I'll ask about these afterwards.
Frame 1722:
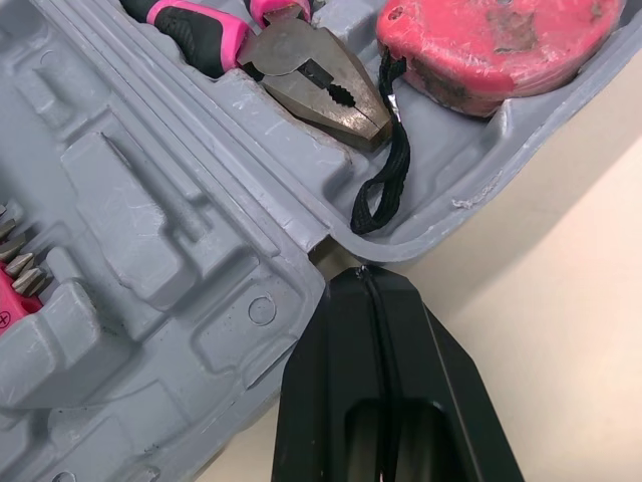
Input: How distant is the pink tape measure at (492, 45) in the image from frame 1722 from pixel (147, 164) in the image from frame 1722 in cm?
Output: 11
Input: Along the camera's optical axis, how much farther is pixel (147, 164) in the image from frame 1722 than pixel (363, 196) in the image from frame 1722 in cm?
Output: 2
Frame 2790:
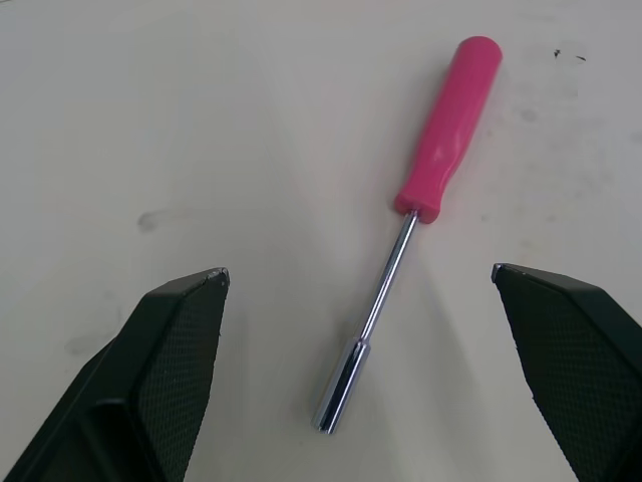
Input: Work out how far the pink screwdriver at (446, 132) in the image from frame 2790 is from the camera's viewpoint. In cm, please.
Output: 15
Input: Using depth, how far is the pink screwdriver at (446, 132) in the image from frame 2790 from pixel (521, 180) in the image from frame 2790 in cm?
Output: 4
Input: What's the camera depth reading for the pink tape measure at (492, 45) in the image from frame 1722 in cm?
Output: 10
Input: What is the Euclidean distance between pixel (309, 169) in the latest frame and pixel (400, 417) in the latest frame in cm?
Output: 10
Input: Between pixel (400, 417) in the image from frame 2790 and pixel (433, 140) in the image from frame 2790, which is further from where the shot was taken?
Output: pixel (433, 140) in the image from frame 2790
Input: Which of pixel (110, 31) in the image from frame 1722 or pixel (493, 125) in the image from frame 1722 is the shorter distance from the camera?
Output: pixel (493, 125) in the image from frame 1722
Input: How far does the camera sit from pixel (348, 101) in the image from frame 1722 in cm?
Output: 11
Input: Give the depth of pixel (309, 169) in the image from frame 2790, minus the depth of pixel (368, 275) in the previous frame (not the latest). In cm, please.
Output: 8
